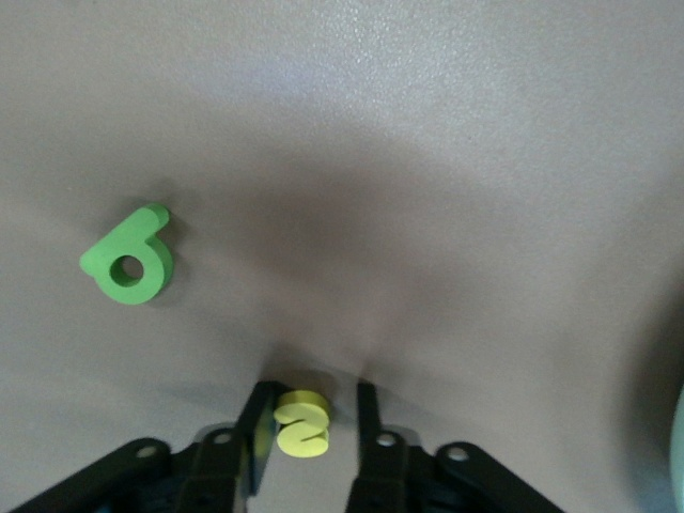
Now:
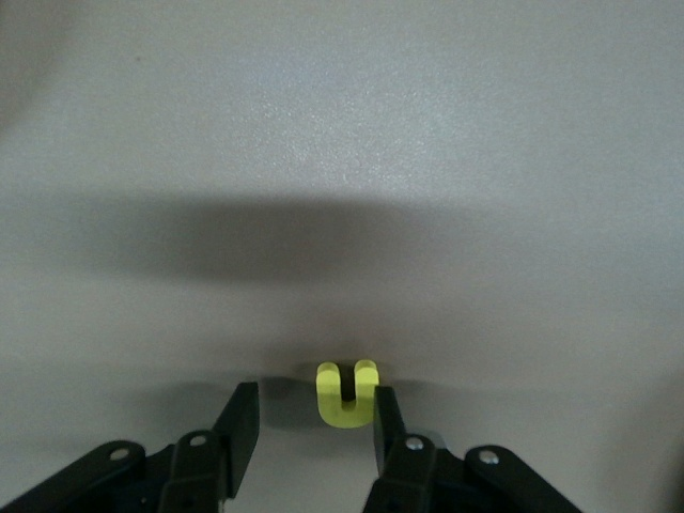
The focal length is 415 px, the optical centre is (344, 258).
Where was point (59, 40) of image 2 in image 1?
out of view
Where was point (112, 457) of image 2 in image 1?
on the gripper
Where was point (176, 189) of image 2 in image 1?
out of view
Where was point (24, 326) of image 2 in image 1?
out of view
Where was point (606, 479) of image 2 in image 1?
[644, 205]
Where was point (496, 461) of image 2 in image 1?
on the gripper
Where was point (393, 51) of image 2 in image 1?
out of view
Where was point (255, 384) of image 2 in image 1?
on the gripper
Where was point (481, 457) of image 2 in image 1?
on the gripper
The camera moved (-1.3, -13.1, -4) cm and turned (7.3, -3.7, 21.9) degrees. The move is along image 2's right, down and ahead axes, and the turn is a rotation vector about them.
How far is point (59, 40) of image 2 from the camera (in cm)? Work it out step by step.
In image 1: out of view, so can't triangulate
Depth ≈ 13.9 cm
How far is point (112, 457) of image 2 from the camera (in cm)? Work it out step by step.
In image 1: it moves with the camera, so can't triangulate
Depth ≈ 10.3 cm
